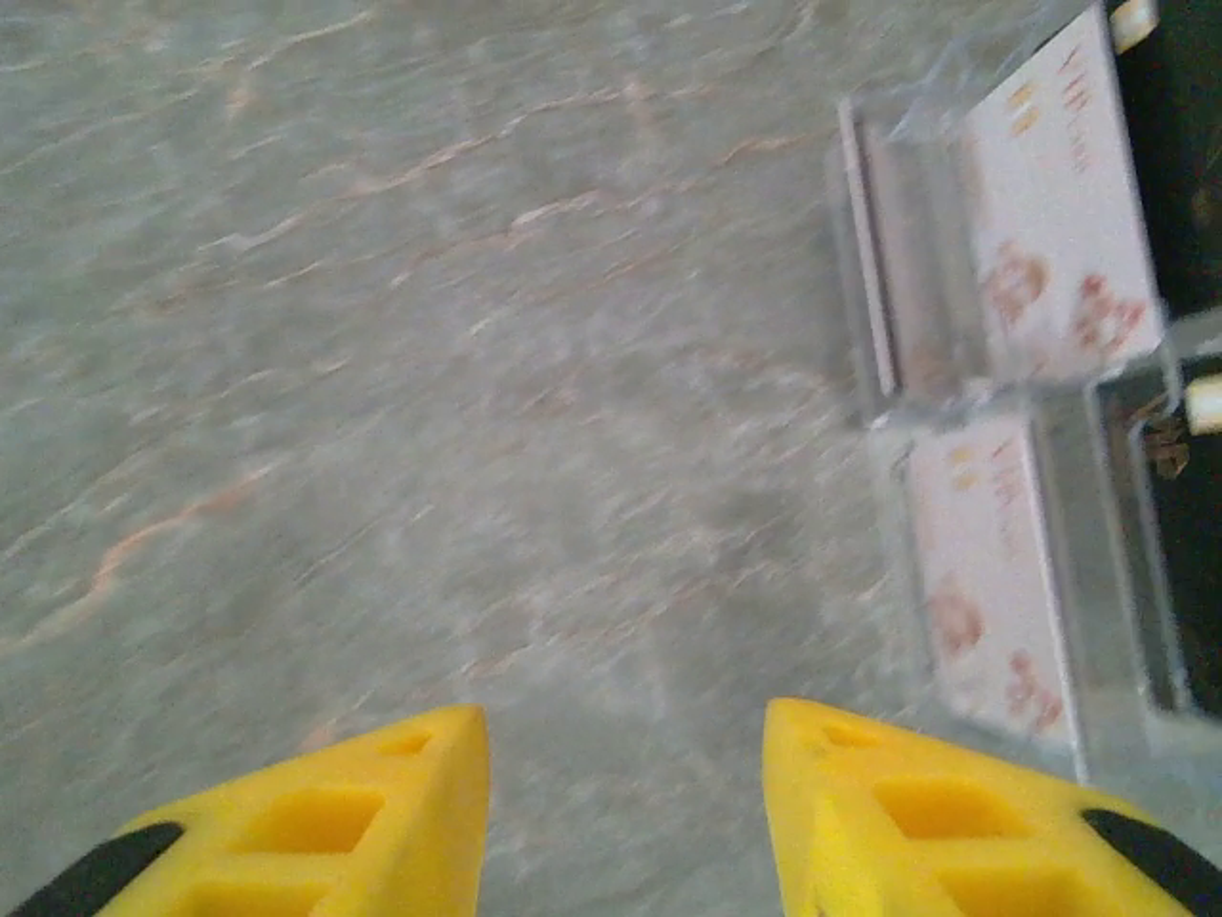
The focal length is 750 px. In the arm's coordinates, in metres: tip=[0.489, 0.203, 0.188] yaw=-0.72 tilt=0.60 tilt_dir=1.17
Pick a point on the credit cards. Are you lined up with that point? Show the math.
Credit cards: pixel (993, 574)
Spot straight below the gripper: (724, 610)
Gap right in the image ≈ 0.077 m
Gap up in the image ≈ 0.015 m
Image right, in the arm's axes = (cos(yaw), sin(yaw)) = (cos(-0.72), sin(-0.72)) = (0.752, -0.659)
Image up, in the arm's axes = (-sin(yaw), cos(yaw)) = (0.659, 0.752)
Move = gap right * image right + gap up * image up = 0.077 * (0.752, -0.659) + 0.015 * (0.659, 0.752) = (0.068, -0.039) m
New position = tip + move = (0.489, 0.203) + (0.068, -0.039) = (0.557, 0.164) m
Length of the move = sqrt(0.068^2 + (-0.039)^2) = 0.078 m
Lined up (within 0.02 m)? 0.078 >= 0.02, so no
